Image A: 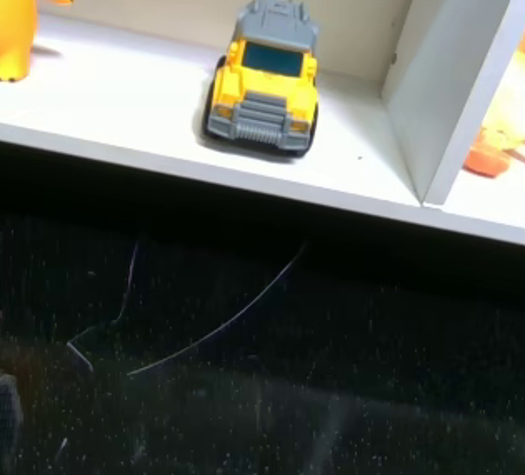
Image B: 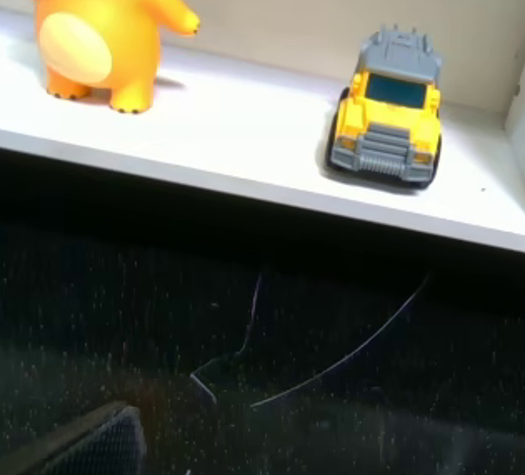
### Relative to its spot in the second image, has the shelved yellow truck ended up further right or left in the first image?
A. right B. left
B. left

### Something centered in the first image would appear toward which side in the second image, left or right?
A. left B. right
B. right

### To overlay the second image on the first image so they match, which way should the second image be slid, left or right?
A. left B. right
A. left

